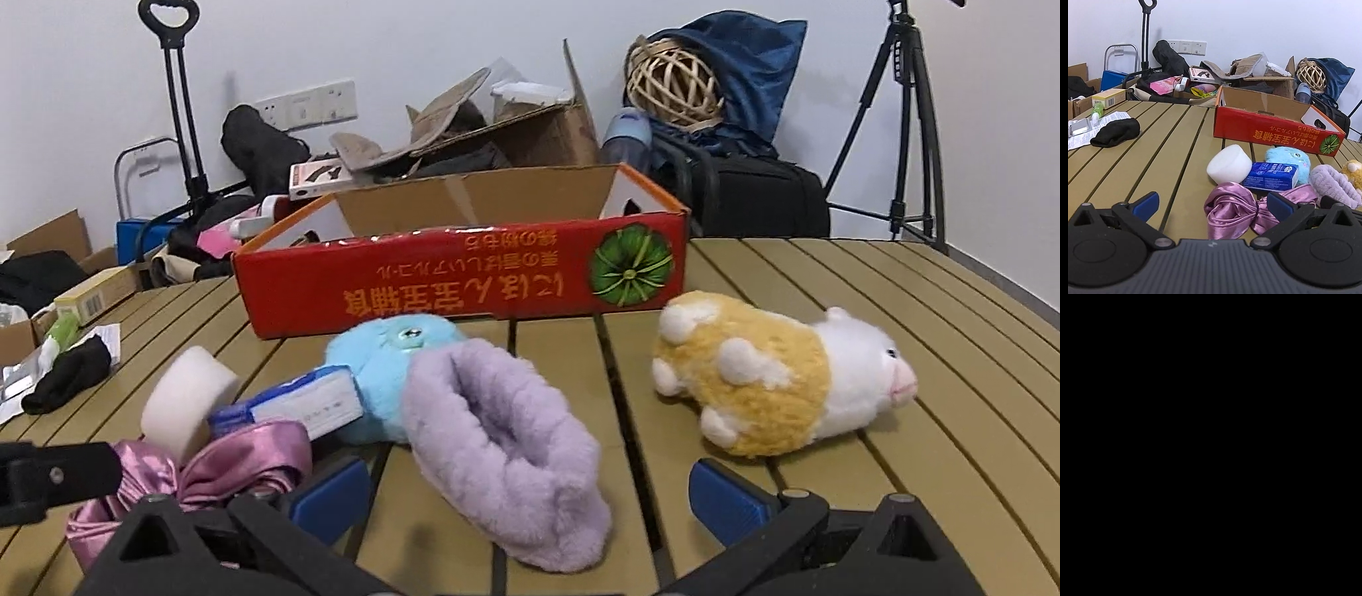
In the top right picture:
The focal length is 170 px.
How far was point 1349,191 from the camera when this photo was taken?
18.3cm

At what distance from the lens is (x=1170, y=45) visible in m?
0.93

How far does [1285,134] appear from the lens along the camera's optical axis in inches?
13.72

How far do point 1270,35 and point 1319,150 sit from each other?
86.2 centimetres

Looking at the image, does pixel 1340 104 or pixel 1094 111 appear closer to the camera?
pixel 1094 111

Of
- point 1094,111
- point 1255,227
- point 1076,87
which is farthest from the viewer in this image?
point 1076,87

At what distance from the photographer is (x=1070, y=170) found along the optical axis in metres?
0.22

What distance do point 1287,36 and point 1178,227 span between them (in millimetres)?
1147

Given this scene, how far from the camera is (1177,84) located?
60.4 centimetres

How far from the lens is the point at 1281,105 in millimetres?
538

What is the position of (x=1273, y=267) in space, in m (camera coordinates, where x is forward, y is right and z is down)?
(0.043, 0.019, 0.039)

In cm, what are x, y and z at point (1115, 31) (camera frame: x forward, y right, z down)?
(85.1, -71.4, -84.7)

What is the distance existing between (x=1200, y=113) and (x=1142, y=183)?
1.024ft

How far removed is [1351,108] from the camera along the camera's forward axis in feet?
3.28

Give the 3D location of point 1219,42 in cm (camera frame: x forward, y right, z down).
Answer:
(90.7, 3.0, -65.2)

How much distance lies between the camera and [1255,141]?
366 mm

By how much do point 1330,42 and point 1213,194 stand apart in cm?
126.5

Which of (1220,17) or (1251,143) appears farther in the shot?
(1220,17)

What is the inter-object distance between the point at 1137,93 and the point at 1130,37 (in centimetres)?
64.9

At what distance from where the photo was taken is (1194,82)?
68.1 centimetres

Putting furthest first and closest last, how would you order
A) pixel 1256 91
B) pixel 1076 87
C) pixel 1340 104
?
pixel 1340 104 → pixel 1076 87 → pixel 1256 91

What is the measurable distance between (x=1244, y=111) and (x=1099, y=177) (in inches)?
11.63

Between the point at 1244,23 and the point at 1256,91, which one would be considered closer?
the point at 1256,91
